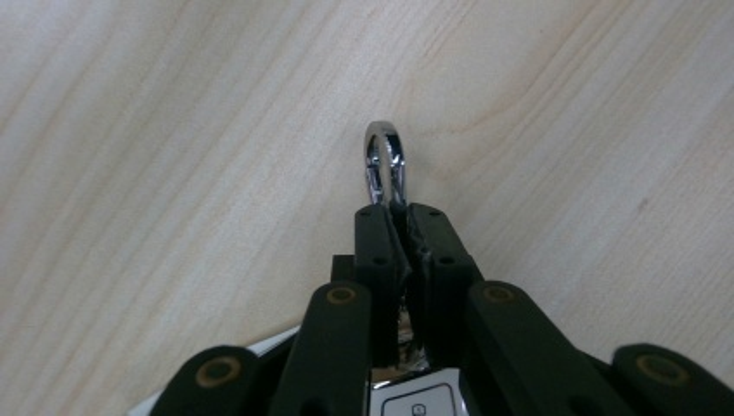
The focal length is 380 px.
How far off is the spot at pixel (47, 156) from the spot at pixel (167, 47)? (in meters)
My estimate is 0.05 m.

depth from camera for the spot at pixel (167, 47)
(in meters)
Depth: 0.12 m.

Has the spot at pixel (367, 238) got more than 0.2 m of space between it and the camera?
no

